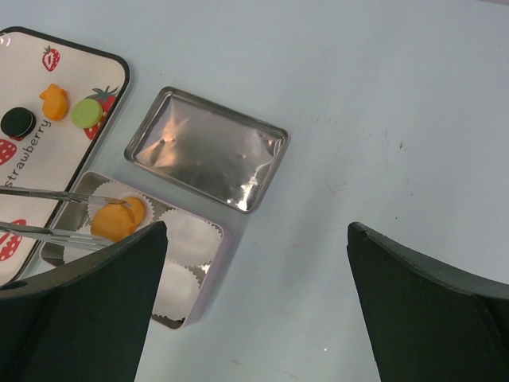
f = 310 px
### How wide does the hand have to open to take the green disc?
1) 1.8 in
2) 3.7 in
1

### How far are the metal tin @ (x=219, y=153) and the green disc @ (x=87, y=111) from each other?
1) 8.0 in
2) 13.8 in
1

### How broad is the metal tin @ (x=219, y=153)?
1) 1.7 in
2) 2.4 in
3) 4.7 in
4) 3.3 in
3

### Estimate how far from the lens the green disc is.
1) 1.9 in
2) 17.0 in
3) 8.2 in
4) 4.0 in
2

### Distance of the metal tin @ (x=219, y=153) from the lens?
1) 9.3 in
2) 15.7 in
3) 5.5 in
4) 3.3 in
2

